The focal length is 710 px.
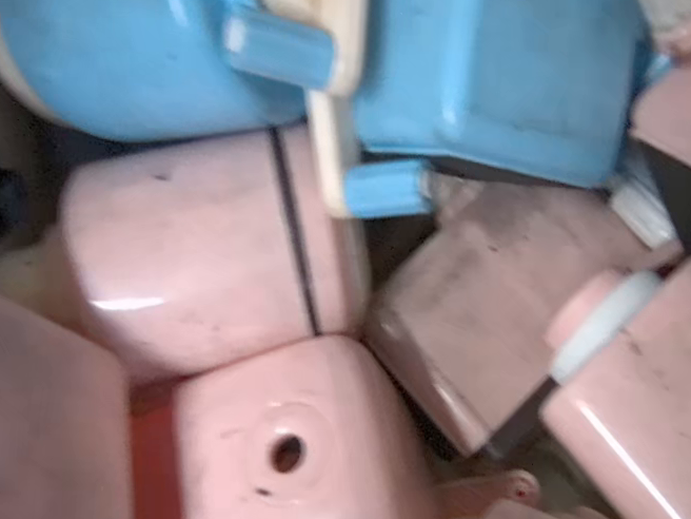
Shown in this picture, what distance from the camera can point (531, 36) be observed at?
0.14 meters

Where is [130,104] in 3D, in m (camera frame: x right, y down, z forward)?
(-0.043, -0.029, 0.161)

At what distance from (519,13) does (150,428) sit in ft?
0.38

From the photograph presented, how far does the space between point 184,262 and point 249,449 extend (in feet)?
0.13

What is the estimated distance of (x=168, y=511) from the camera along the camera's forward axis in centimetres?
15.5

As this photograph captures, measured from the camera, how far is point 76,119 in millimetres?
172

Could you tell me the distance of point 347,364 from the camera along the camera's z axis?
0.16 m

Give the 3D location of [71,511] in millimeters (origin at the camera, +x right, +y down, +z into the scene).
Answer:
(-50, 44, 133)

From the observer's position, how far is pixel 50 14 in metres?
0.16

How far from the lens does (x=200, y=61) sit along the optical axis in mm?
148

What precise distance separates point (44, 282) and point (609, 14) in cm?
13.5

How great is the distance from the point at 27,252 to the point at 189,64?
6.5cm

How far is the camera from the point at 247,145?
0.17 metres

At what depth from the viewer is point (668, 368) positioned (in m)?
0.15

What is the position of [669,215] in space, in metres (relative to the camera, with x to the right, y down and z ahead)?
(0.077, -0.009, 0.162)

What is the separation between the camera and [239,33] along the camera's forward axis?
140mm
